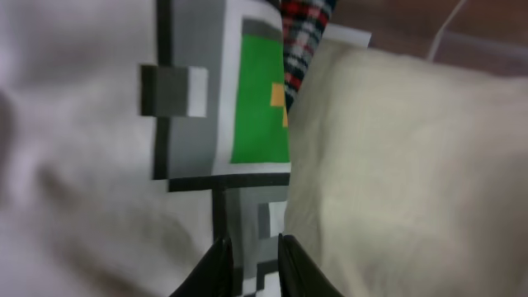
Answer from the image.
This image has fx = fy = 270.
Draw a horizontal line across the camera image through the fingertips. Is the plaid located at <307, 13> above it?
yes
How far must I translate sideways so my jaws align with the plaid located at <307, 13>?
right: 2.5 cm
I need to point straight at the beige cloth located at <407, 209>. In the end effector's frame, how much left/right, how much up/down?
right: 8.0 cm, down: 2.1 cm
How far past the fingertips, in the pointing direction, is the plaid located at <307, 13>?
9.7 cm
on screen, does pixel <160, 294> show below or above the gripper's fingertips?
below
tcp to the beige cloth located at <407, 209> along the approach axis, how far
4.8 cm
